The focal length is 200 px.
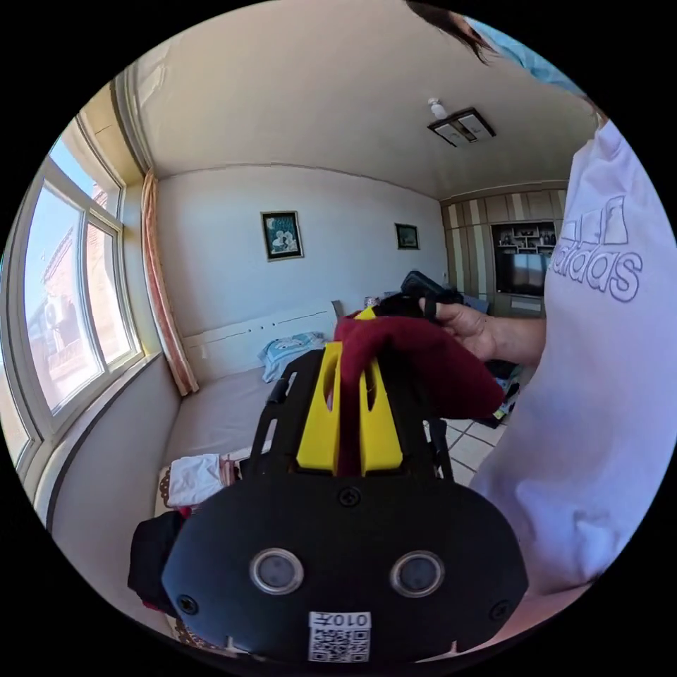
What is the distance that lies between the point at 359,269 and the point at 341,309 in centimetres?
81.9

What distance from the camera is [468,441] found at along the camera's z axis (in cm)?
96.7

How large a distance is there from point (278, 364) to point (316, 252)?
188.5cm

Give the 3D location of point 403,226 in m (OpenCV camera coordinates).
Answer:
(1.382, -2.634, 3.820)

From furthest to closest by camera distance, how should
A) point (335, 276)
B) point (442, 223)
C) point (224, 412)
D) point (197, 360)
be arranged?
point (442, 223) → point (335, 276) → point (197, 360) → point (224, 412)

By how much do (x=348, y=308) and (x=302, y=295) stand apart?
846mm

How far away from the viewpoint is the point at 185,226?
6.461 feet

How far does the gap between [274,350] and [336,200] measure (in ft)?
9.123

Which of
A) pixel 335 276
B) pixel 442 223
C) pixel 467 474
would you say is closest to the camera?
pixel 467 474

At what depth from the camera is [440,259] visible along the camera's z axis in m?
4.629

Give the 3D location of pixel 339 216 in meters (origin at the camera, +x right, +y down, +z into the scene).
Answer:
(-0.039, -2.249, 3.071)

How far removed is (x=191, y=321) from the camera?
2307 millimetres

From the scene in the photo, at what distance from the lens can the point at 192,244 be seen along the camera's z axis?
209.2 centimetres

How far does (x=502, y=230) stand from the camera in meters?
3.384

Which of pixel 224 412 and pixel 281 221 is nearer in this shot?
pixel 224 412

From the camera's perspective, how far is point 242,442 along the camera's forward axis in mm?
1285

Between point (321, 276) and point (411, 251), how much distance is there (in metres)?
2.351

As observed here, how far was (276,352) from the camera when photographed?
8.296 ft

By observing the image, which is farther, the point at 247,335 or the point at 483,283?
the point at 483,283

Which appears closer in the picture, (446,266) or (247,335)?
(247,335)

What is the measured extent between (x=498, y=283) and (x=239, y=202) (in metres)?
5.745

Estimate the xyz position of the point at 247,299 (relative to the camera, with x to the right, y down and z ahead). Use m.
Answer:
(-1.368, -0.655, 2.651)

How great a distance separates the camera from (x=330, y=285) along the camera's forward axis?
3240mm
